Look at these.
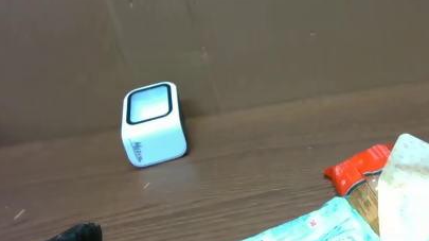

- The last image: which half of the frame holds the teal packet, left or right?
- right
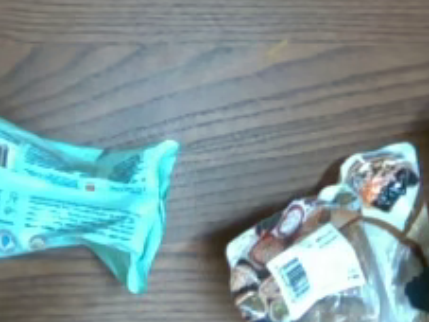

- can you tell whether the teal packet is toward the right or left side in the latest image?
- left
